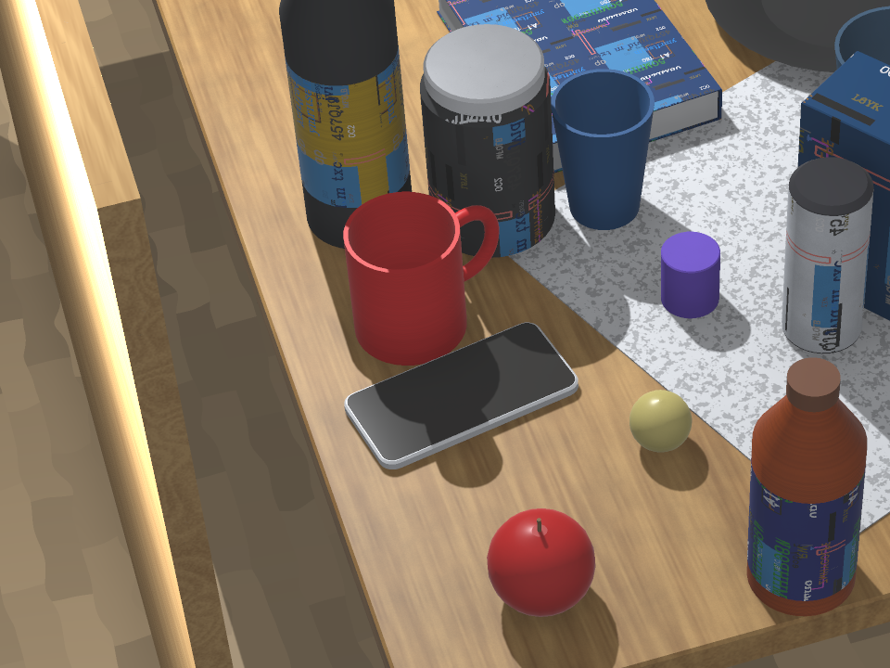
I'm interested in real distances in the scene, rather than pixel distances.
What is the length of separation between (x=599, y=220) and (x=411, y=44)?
0.823ft

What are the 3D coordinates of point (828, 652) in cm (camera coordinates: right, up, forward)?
(34.6, -28.8, 233.3)

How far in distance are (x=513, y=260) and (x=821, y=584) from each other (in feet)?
1.194

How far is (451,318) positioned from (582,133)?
0.502 feet

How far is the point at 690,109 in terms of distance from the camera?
185.4 centimetres

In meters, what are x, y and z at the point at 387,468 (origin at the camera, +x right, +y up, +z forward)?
(-0.037, -0.086, 1.657)

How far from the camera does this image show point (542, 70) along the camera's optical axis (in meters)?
1.700

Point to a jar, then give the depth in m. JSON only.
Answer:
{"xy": [490, 133], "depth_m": 1.694}

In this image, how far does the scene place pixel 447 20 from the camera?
195.8cm

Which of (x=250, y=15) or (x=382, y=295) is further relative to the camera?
(x=250, y=15)

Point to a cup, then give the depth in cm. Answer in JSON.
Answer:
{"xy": [603, 144], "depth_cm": 172.6}

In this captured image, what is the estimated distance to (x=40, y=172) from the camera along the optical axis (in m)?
2.109

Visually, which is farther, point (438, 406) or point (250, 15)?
point (250, 15)

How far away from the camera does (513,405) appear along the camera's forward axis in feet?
5.509

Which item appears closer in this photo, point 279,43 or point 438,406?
point 438,406

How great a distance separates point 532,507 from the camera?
5.347 feet

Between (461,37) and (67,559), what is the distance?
3.024 ft

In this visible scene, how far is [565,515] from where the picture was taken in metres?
1.558

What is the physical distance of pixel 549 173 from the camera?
5.765 ft
